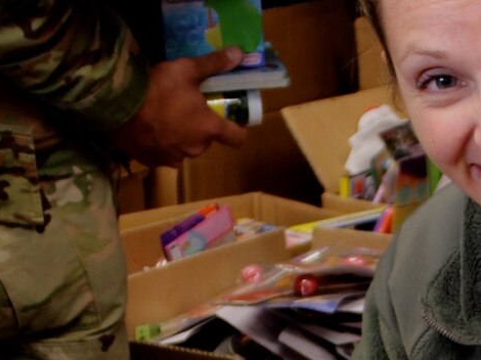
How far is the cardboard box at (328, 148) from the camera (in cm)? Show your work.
Edges: (336, 96), (336, 196)
Actual size ~ 19.6 cm
Apparent size = 196 - 96 = 100 px
Focal length ~ 1590 px
Depth = focal length * actual size / apparent size = 1590 * 19.6 / 100 = 311.6 cm
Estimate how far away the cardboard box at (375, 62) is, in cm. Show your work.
Edges: (365, 16), (370, 90)
Actual size ~ 16.7 cm
Apparent size = sqrt((370 - 365)**2 + (90 - 16)**2) = 74 px
Depth = focal length * actual size / apparent size = 1590 * 16.7 / 74 = 358.8 cm
